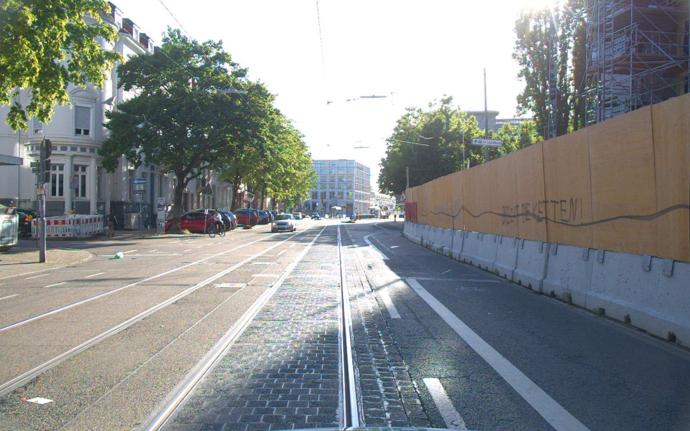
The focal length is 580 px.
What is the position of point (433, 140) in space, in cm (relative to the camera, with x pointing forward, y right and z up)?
(5268, 755, 622)

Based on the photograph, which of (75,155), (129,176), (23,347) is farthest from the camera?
(129,176)

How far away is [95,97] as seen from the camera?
36407mm

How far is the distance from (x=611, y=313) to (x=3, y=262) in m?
15.8

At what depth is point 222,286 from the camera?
38.1 feet

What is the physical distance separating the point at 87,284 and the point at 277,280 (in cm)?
389

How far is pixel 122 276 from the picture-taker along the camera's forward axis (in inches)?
522

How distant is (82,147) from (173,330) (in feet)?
107

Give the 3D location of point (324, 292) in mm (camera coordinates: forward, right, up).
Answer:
(10947, -492, -1457)

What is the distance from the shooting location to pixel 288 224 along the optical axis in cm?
4613

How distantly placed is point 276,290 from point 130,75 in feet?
89.3

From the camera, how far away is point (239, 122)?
35707 millimetres

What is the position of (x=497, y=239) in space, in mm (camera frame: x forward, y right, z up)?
(16138, 4093, -732)

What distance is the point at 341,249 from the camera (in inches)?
941

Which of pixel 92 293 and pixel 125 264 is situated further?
pixel 125 264

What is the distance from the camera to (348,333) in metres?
7.28

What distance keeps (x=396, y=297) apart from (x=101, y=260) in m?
11.7

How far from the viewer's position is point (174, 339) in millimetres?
6778

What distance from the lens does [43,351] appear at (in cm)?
623

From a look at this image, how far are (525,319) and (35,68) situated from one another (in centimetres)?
1239

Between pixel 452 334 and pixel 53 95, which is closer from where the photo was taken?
pixel 452 334

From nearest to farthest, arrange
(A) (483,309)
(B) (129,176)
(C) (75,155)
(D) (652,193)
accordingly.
(D) (652,193), (A) (483,309), (C) (75,155), (B) (129,176)

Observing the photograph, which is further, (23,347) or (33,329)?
(33,329)
